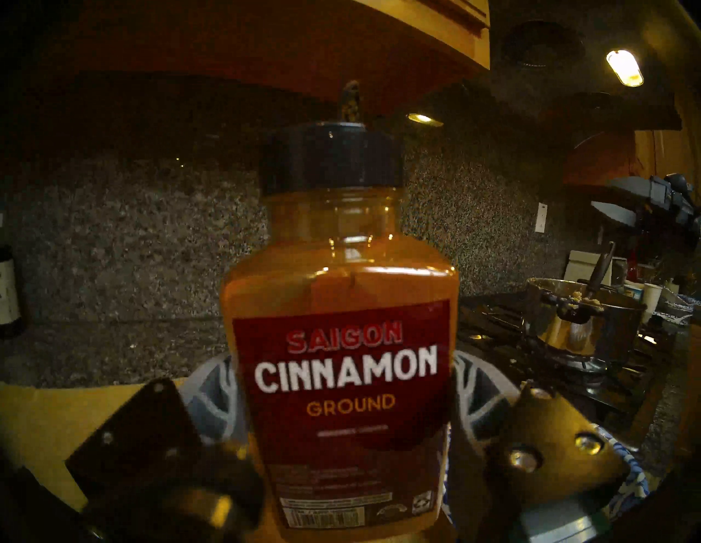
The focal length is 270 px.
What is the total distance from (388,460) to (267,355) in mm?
56

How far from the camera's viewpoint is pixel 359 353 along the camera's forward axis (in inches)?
3.08

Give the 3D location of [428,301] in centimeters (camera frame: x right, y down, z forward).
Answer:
(2.4, 0.9, 8.0)

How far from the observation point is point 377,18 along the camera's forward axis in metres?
0.269

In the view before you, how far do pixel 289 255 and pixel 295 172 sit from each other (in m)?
0.025

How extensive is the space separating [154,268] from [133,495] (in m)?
0.511

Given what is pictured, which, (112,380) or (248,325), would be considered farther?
(112,380)

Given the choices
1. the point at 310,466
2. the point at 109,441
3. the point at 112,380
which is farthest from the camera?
the point at 112,380

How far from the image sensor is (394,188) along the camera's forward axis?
88 millimetres

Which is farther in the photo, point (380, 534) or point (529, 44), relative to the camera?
point (529, 44)

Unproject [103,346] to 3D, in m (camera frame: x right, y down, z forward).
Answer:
(-0.378, 0.114, 0.342)

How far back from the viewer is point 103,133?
35.6cm

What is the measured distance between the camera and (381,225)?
0.088 metres

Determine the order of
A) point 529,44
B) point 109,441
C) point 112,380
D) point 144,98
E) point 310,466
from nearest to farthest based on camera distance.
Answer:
point 109,441, point 310,466, point 112,380, point 144,98, point 529,44

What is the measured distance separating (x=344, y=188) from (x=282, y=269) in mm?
30

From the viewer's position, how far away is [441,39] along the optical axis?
0.977ft

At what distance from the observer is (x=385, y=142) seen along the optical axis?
84 millimetres

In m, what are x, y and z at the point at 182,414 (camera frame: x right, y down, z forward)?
(-0.045, 0.038, 0.064)

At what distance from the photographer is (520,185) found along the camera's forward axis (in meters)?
0.858

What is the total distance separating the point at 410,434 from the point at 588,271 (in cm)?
141.0

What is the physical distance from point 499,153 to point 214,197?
2.686ft

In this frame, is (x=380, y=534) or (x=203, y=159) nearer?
(x=380, y=534)

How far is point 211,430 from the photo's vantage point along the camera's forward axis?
6.8cm
